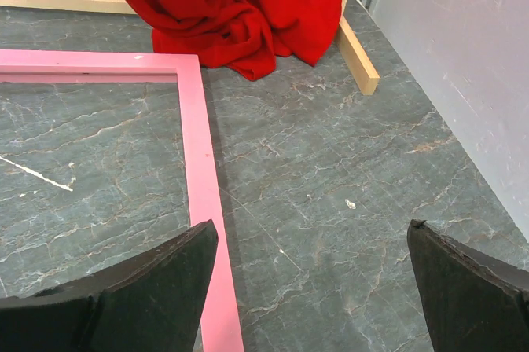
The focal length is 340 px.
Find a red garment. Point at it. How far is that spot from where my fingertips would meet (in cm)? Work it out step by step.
Where the fingertips would meet: at (311, 228), depth ≈ 15.0 cm
Red garment: at (236, 31), depth ≈ 32.1 cm
Forward = object depth - fingertip depth = 32.1 - 15.0 = 17.1 cm
Right of the fingertips ≈ -7.3 cm
Down from the fingertips ≈ -16.7 cm
Distance = sqrt(forward^2 + right^2 + down^2) = sqrt(17.1^2 + (-7.3)^2 + (-16.7)^2) = 25.0 cm
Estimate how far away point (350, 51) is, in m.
0.379
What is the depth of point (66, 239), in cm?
21.1
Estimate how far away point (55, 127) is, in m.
0.259
